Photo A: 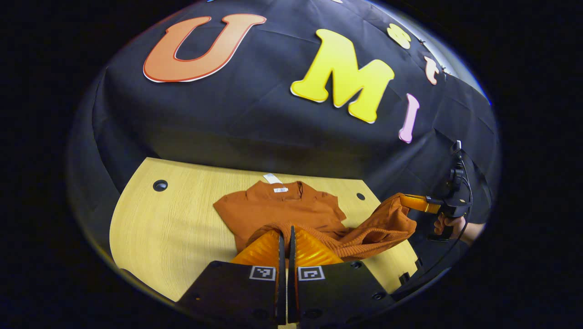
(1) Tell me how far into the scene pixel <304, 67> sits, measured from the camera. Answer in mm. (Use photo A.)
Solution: 320
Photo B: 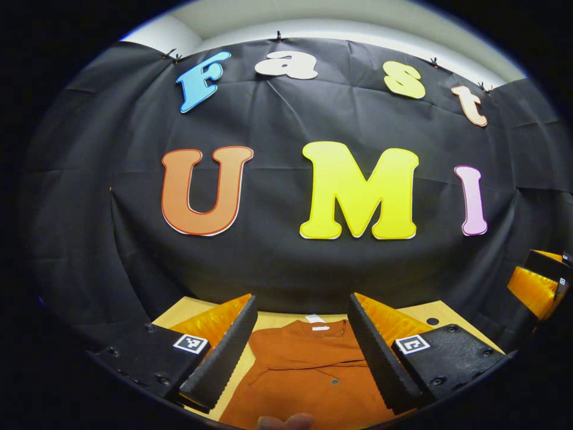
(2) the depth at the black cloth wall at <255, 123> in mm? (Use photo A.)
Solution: 398
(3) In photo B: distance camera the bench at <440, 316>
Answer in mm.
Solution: 444
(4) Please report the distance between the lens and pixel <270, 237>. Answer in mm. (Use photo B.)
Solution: 549
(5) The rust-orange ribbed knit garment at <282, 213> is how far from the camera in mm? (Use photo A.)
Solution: 414
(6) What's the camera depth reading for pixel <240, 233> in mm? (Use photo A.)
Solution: 309
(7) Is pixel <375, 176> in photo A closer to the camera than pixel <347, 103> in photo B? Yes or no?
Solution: No
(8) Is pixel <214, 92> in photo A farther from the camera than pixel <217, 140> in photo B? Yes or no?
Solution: No
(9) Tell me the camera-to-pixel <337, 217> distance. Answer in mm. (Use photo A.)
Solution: 471
